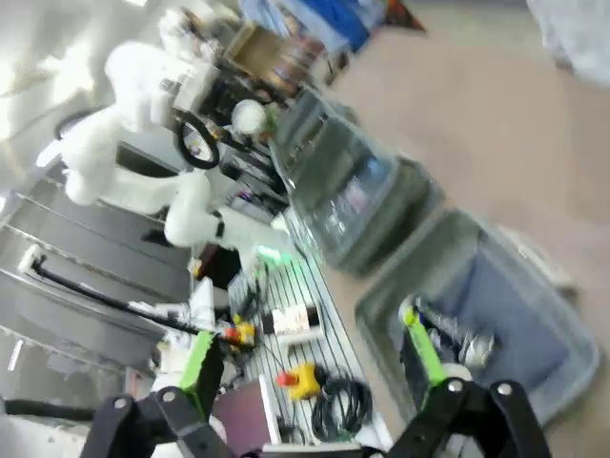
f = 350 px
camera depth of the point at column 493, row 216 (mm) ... 448
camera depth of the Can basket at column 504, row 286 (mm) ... 388
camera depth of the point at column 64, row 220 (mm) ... 3504
